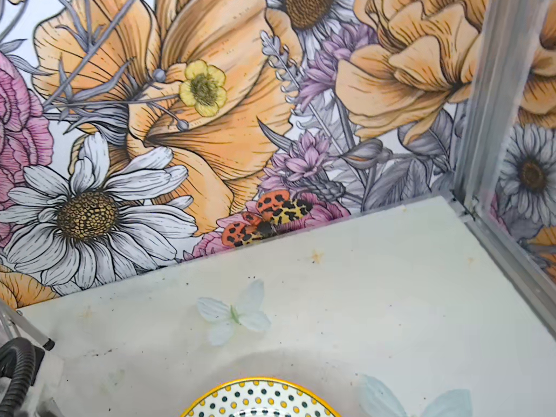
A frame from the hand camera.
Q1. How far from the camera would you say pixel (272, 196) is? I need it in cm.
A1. 57.9 centimetres.

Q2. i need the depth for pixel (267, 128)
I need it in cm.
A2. 50.6 centimetres.

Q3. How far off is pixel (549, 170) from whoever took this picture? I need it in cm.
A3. 48.4 centimetres.

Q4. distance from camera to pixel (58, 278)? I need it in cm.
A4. 57.1 centimetres.

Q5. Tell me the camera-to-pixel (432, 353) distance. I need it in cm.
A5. 44.8 centimetres.

